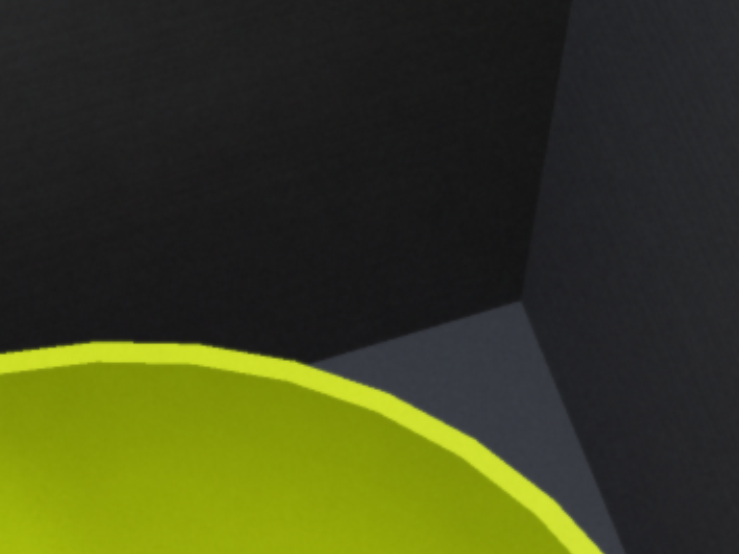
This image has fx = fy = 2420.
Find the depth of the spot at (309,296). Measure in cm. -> 46.8 centimetres
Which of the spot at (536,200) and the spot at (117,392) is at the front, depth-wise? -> the spot at (117,392)
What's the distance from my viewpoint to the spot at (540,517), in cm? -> 29.9 centimetres
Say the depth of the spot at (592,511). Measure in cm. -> 48.1 centimetres
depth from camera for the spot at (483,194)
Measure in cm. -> 45.5 centimetres
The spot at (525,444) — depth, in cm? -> 48.8 centimetres
